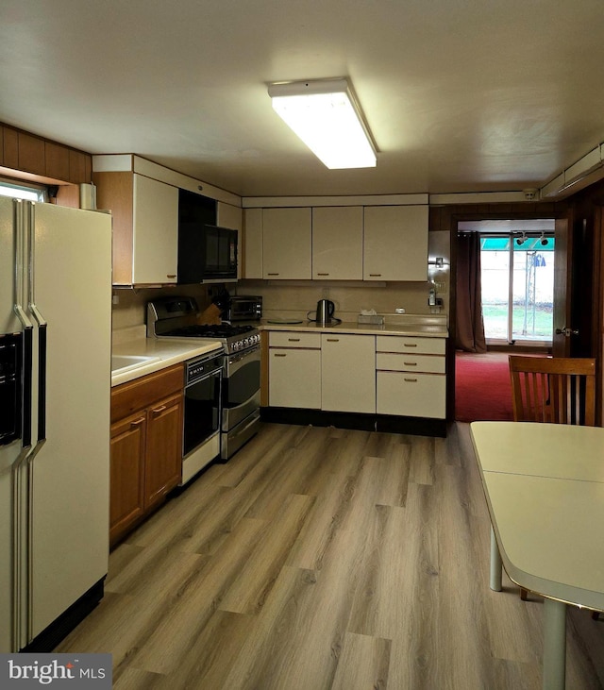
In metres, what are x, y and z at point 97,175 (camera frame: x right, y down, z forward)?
(-1.32, -1.10, 3.60)

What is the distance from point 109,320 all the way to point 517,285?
30.0ft

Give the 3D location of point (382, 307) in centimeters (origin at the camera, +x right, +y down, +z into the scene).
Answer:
(79, -37, 545)

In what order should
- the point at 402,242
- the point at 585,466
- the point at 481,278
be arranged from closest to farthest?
1. the point at 585,466
2. the point at 402,242
3. the point at 481,278

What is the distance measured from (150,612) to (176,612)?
104 millimetres

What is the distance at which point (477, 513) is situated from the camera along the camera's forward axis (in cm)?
323

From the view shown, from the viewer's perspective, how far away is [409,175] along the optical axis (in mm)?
4156

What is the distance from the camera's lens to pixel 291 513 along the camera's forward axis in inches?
127

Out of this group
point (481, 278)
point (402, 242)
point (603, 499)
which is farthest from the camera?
point (481, 278)

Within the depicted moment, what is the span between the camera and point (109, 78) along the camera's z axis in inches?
87.0

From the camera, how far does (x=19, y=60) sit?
6.61ft

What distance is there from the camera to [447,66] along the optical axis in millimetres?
2047

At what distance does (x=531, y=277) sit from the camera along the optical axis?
32.8 feet

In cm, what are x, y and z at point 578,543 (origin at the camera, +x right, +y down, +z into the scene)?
(66, 47, 132)

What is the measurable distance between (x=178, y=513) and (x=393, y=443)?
6.69ft

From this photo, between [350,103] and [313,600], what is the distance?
2.09 m

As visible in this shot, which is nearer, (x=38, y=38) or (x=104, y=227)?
(x=38, y=38)

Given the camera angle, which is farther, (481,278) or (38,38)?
(481,278)

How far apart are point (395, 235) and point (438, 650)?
3.69 metres

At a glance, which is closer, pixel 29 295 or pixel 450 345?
pixel 29 295

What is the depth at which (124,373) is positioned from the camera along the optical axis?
8.98 ft

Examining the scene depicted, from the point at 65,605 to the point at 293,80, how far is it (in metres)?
2.19

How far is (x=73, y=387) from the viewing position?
2.08 metres
